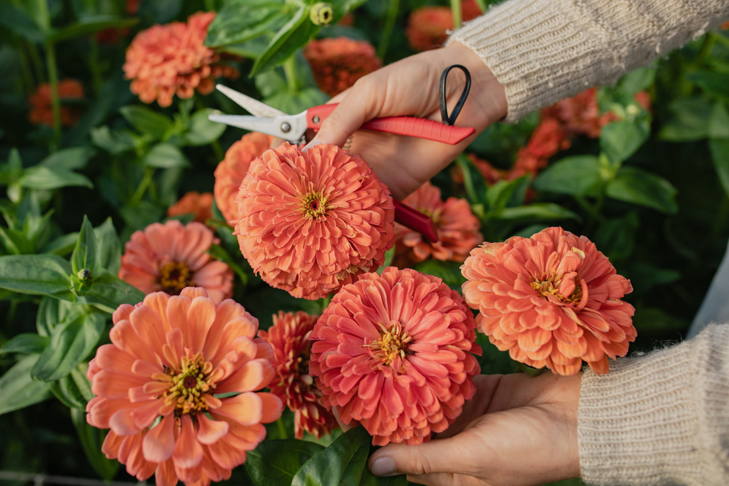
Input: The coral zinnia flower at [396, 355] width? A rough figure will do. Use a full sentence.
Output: A gripper closing on the coral zinnia flower at [396, 355] needs an opening of about 100 mm.
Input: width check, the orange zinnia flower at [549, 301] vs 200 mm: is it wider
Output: No
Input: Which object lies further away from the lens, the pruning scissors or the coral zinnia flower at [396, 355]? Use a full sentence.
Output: As for the pruning scissors and the coral zinnia flower at [396, 355], the farther away is the pruning scissors.
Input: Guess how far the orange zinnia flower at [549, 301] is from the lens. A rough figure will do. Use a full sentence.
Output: By my estimate, the orange zinnia flower at [549, 301] is 379 mm from the camera.
